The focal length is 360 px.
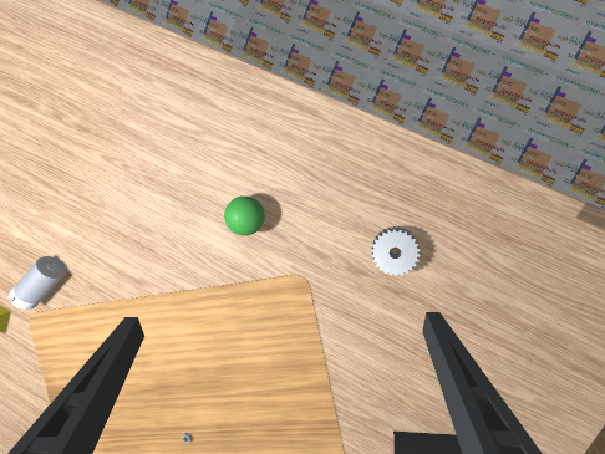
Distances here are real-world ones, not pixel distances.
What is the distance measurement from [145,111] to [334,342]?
12.54 inches

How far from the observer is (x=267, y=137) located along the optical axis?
36.4 cm

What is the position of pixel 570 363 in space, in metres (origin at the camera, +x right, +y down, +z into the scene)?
(0.243, 0.124, 0.332)

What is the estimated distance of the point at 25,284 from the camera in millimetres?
420

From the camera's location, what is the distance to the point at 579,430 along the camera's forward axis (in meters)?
0.339

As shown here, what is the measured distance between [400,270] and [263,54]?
3.879 ft

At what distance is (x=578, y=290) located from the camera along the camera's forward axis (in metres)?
0.321

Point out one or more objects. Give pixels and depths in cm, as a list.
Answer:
- gear (395, 259): 33.2 cm
- battery (37, 282): 41.8 cm
- ball (244, 215): 34.1 cm

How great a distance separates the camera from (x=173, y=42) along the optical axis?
1.219 ft

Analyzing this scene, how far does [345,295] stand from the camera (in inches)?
14.58

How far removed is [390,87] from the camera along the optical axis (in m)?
1.206

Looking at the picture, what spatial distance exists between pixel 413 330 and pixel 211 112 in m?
0.300

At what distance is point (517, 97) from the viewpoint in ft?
3.695

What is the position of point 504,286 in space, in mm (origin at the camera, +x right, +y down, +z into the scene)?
(186, 55, 334)
